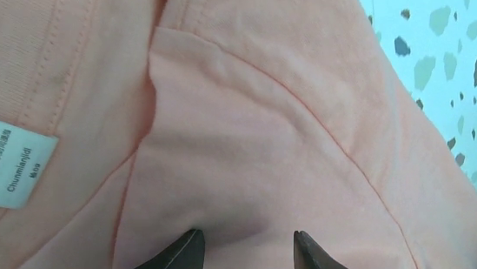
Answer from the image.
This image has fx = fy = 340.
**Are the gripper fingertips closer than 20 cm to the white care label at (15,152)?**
yes

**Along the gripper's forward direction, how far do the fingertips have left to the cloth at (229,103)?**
4.5 cm

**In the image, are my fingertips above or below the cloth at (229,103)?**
below

